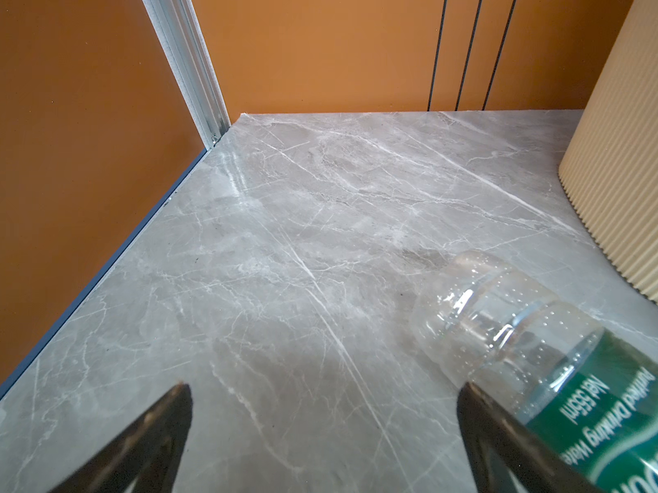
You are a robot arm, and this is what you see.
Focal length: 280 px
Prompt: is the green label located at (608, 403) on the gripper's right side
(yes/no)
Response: yes

